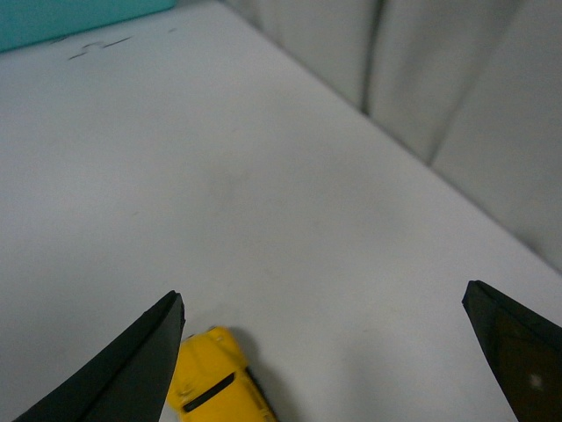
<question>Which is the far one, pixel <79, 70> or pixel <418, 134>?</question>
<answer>pixel <79, 70></answer>
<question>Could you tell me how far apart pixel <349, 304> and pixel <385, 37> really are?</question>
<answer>22.7 centimeters</answer>
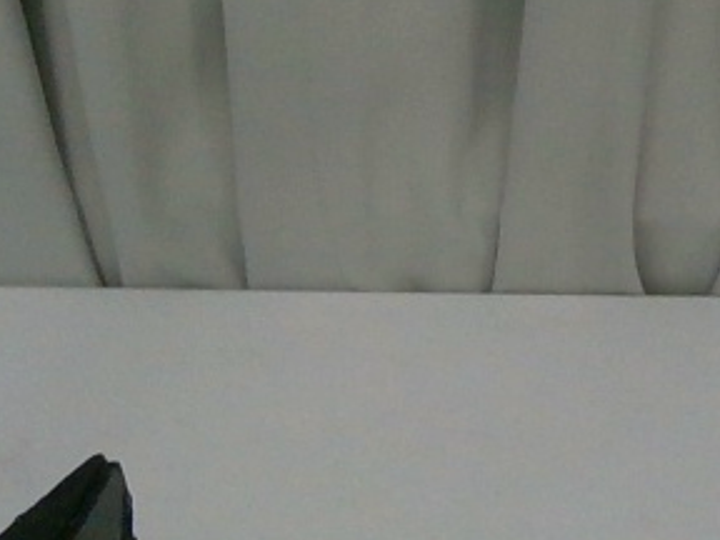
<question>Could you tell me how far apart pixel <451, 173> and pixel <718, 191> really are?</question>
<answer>14.5 centimeters</answer>
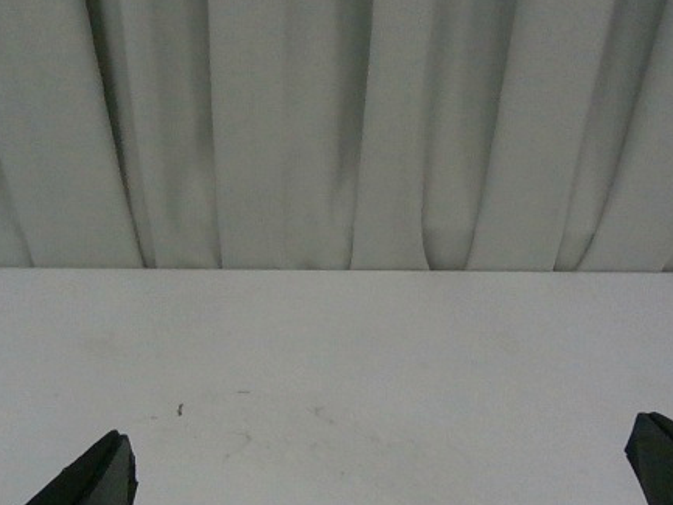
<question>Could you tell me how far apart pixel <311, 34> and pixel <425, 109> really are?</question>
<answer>12.3 centimeters</answer>
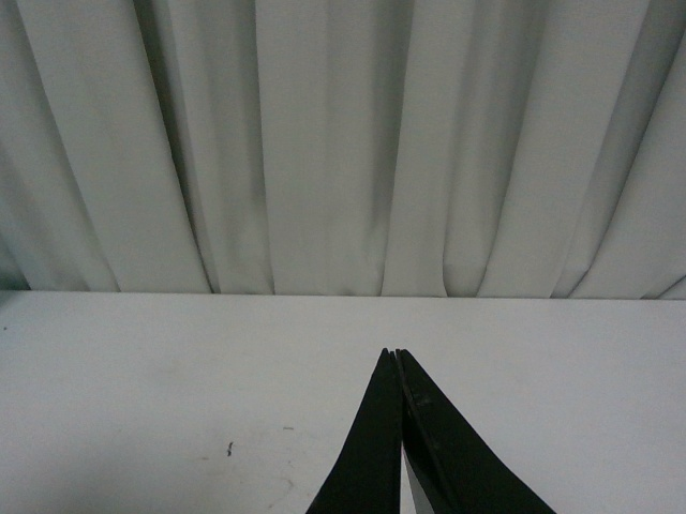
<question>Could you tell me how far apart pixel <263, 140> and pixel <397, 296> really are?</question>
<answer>27.1 centimeters</answer>
